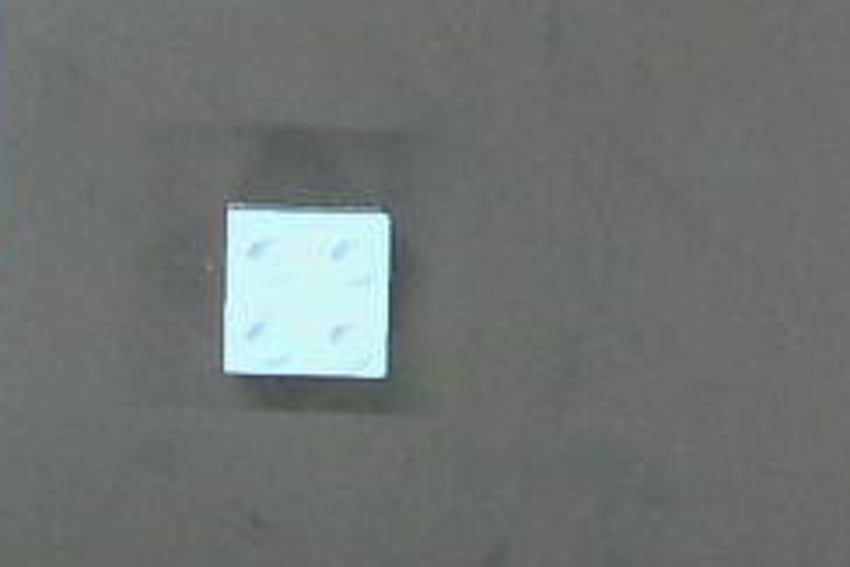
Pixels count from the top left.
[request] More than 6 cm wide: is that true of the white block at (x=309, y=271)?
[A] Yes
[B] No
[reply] [B] No
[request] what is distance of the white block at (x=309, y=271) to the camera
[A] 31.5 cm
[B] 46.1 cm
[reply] [A] 31.5 cm
